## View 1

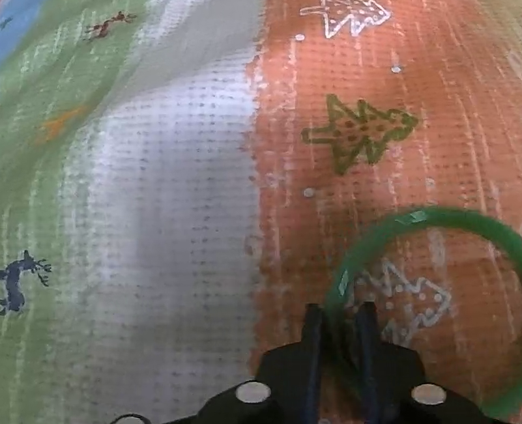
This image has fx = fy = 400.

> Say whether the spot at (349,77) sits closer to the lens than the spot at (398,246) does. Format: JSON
{"result": false}
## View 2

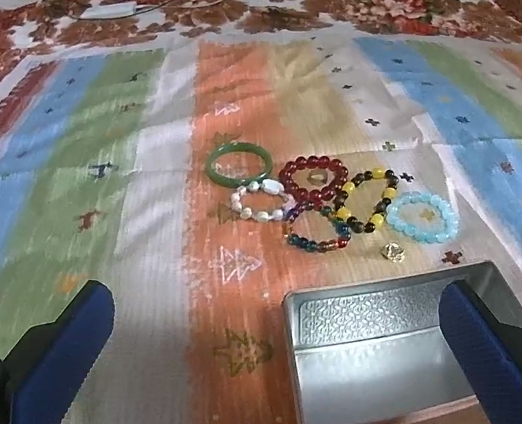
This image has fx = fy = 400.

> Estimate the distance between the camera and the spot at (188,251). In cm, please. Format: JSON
{"result_cm": 34.1}
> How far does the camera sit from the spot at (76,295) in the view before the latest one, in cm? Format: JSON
{"result_cm": 13.2}
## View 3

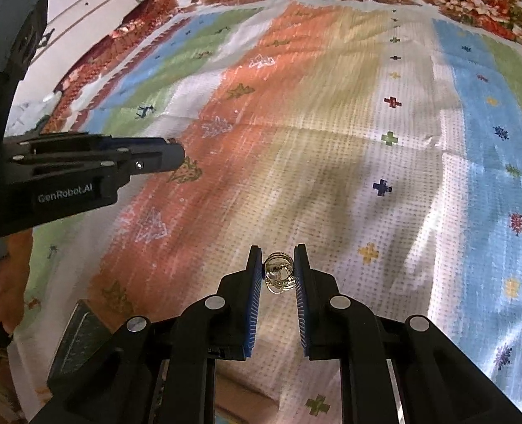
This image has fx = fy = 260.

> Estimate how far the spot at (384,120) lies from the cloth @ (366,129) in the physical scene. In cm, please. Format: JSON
{"result_cm": 2.4}
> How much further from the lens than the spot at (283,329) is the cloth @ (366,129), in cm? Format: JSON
{"result_cm": 5.9}
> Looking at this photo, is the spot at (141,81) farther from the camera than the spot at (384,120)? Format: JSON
{"result": true}
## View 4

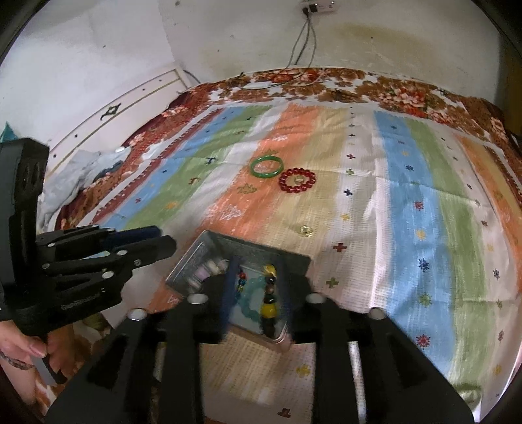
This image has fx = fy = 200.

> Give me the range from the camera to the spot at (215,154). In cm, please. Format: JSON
{"result_cm": 51.0}
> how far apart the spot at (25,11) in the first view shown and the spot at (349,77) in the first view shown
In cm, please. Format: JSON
{"result_cm": 28.9}
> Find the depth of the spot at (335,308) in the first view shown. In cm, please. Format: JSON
{"result_cm": 11.6}
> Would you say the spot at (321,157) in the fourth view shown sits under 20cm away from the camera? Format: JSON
{"result": false}
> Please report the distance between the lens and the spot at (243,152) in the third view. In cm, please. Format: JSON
{"result_cm": 25.2}
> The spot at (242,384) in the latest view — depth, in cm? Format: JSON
{"result_cm": 15.7}
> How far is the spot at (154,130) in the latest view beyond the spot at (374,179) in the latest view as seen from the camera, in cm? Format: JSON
{"result_cm": 44.3}
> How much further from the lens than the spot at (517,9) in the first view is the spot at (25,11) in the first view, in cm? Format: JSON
{"result_cm": 10.3}
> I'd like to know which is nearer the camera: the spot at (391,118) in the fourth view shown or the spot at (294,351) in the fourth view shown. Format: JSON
{"result": "spot at (294,351) in the fourth view shown"}
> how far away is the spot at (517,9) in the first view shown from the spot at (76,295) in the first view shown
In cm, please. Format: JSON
{"result_cm": 24.7}
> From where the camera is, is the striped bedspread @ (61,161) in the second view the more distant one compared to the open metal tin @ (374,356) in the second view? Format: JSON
{"result": true}
